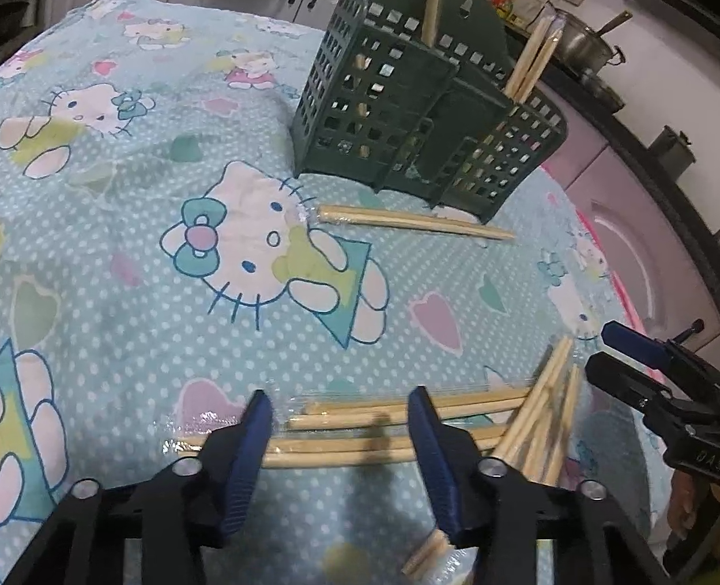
- What is the distance between the camera and the tabletop at column 105, row 272, in centimeters? Tell me briefly.
- Around 12.0 cm.
- Distance of the spot at column 385, row 389 from camera < 24 cm? Return a boolean.
- True
- What depth does the camera see the spot at column 107, row 474 at, in centimeters? Tell me briefly.
- The spot at column 107, row 474 sits about 8.2 cm away.
- Which is the closer of the two, the spot at column 455, row 40 or the spot at column 357, row 498? Tell me briefly.
- The spot at column 357, row 498 is the nearer one.
- How far is the spot at column 260, row 154 from me, looking through this camera, in centimeters? Tell me briefly.
- The spot at column 260, row 154 sits about 20.7 cm away.
- I want to know how far the spot at column 61, row 376 is from the camera. Give it in centimeters. Tell me briefly.
- It's roughly 8.9 cm from the lens.
